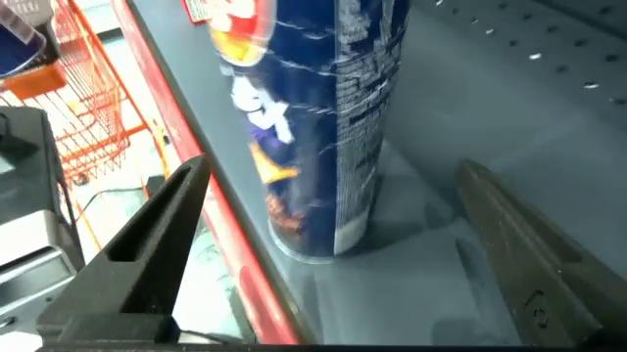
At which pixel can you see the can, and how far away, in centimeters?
[323, 127], 11.6 centimeters

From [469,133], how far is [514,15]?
124mm

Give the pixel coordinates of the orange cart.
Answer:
[88, 108]

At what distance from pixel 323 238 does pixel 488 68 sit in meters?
0.241

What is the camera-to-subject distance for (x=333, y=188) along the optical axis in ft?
0.483

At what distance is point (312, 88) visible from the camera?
0.336 ft

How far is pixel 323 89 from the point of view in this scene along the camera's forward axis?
103 mm

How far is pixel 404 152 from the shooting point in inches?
10.15

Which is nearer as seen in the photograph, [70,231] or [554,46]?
[554,46]

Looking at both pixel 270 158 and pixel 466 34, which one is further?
pixel 466 34

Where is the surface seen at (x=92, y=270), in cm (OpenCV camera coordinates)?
(-5.1, 2.2, 7.4)

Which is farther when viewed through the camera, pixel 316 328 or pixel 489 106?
pixel 489 106

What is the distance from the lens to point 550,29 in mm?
269

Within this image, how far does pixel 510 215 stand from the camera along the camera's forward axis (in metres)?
0.090

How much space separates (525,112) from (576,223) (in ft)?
0.340

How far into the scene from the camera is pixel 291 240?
19.5 centimetres

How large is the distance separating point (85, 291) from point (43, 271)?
34.1 centimetres

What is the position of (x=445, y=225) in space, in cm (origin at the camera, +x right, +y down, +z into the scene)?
(9.2, 3.5, 22.1)

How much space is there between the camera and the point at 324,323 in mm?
189
